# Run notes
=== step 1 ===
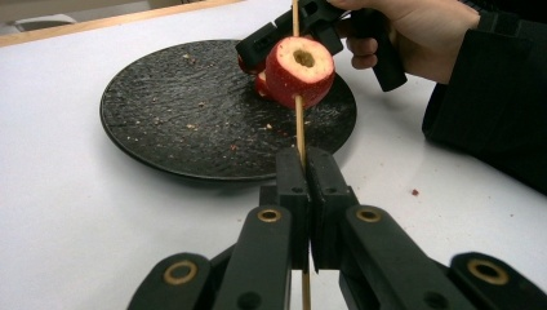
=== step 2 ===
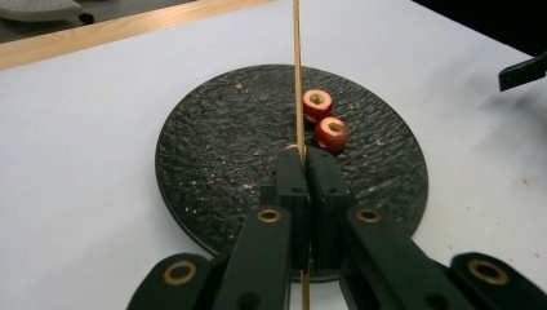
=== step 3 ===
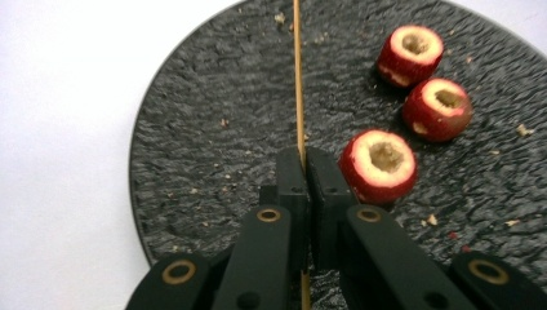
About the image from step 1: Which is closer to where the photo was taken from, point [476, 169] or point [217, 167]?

The nearer one is point [217, 167].

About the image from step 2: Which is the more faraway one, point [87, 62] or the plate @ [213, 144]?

That would be point [87, 62].

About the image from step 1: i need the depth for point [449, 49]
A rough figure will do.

Approximately 21 cm.

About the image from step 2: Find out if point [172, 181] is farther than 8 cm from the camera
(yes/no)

Yes

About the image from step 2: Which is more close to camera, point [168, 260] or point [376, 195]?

That's point [168, 260].

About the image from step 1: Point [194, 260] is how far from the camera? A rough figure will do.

Its depth is about 6 cm.

